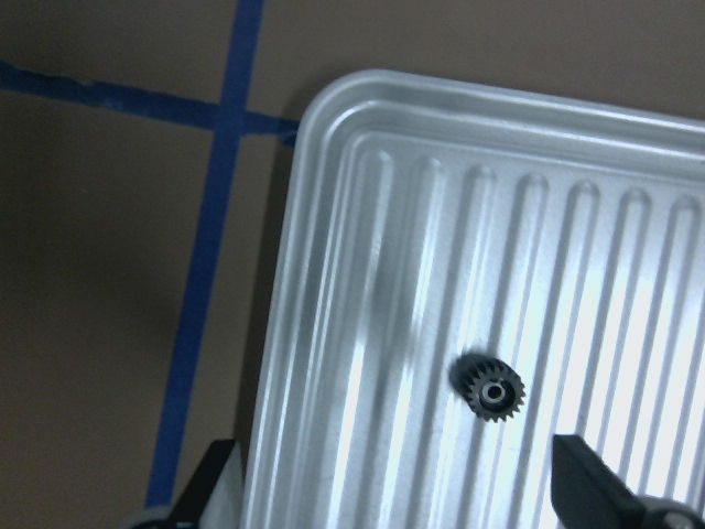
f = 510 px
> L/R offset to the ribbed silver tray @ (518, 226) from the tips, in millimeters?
right: 51 millimeters
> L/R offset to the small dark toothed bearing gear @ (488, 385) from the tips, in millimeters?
right: 38 millimeters
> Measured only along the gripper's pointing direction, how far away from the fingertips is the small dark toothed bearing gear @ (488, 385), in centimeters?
3.2 centimeters
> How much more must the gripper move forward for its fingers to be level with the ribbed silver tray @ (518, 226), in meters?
0.045 meters
